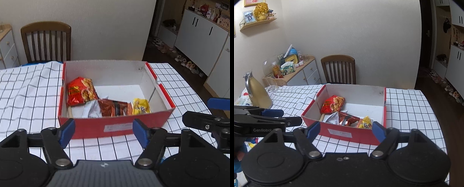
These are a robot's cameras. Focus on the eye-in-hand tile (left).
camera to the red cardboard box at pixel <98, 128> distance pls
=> 322 mm.
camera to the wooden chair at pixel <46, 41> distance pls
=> 1049 mm.
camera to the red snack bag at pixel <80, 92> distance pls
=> 403 mm.
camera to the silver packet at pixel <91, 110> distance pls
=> 384 mm.
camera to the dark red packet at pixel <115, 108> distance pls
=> 372 mm.
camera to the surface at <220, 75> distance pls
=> 1637 mm.
